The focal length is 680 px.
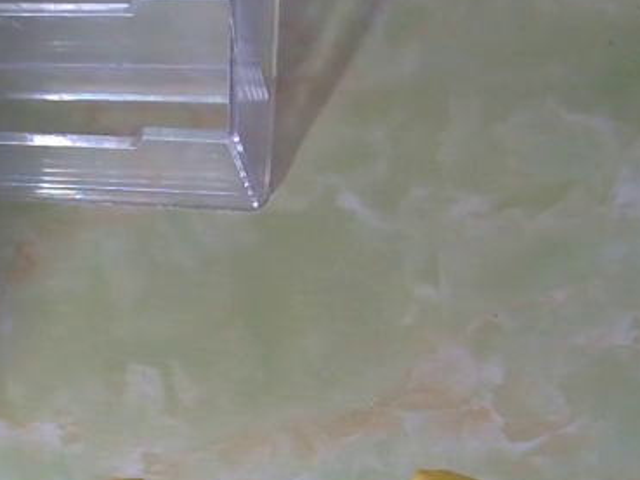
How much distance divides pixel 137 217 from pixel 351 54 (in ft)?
0.27

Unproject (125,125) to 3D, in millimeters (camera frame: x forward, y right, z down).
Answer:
(209, -61, -36)

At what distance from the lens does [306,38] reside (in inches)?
8.03

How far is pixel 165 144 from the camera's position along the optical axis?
16.8 cm

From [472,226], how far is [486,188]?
0.039 ft

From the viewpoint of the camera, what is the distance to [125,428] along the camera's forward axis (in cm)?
21.4

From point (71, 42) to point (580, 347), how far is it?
0.595 feet

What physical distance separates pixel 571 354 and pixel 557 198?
0.151 feet

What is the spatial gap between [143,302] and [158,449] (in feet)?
0.16

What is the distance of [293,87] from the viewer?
20.5cm

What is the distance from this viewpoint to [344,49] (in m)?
0.20

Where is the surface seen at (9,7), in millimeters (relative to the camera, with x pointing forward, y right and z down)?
(210, -100, -75)

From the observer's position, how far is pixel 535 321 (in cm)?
20.4

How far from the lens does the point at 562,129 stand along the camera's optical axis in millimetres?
200

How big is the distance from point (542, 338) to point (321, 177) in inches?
3.17

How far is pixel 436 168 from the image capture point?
203 millimetres

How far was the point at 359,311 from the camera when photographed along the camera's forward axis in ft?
0.68

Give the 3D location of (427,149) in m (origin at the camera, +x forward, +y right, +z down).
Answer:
(0.203, 0.031, -0.027)
